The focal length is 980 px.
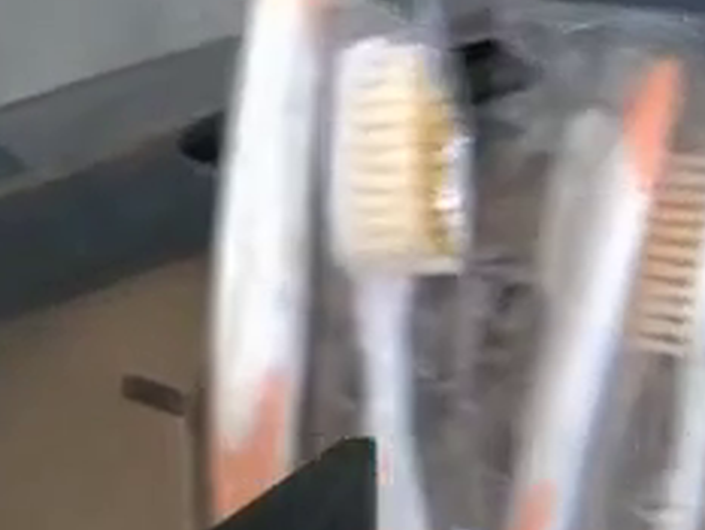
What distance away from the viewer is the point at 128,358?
0.221m

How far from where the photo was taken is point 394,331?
13.0 cm

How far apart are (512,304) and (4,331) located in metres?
0.144

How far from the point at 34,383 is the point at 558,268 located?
0.141 m

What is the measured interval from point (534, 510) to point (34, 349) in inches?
5.57

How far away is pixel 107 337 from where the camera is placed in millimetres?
225

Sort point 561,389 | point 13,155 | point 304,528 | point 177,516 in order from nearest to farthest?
1. point 304,528
2. point 561,389
3. point 13,155
4. point 177,516

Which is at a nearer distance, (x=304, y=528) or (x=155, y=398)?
(x=304, y=528)

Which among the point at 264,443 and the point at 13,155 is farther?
the point at 13,155

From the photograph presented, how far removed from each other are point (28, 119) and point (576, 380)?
0.095 metres

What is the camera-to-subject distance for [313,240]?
0.134m

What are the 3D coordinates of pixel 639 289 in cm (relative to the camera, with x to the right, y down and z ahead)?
(3.9, 0.3, 12.8)

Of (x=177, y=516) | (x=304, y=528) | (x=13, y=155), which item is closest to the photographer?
(x=304, y=528)

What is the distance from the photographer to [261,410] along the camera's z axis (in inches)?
5.22

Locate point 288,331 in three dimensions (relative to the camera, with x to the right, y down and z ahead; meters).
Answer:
(-0.008, 0.009, 0.133)

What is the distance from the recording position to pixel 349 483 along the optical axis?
9.2 cm

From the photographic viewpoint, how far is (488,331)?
5.19 inches

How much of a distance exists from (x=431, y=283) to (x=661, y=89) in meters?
0.040

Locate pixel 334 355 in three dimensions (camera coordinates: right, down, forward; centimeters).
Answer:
(-0.2, 1.2, 13.4)

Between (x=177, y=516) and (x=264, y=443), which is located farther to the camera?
(x=177, y=516)

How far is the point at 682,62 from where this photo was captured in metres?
0.130

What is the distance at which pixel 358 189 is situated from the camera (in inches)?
5.00
